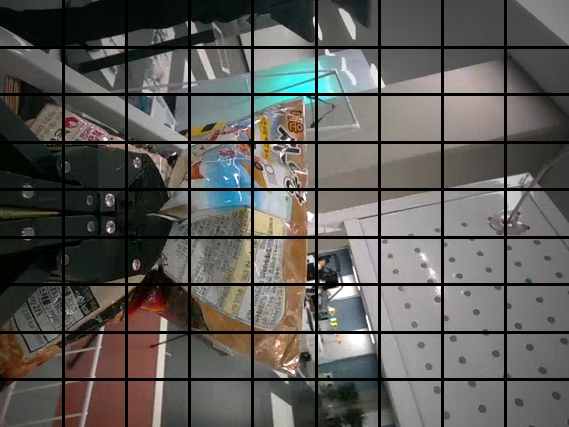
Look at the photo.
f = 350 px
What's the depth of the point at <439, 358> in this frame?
Its depth is about 264 millimetres.

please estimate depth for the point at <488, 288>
Roughly 289 millimetres from the viewpoint.

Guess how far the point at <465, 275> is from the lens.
About 299 millimetres from the camera.

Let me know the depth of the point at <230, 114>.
Around 2341 millimetres.

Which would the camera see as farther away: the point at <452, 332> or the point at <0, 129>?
The point at <452, 332> is more distant.

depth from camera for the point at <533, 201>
It's roughly 325 millimetres from the lens.

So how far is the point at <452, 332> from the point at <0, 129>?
That's roughly 298 millimetres.

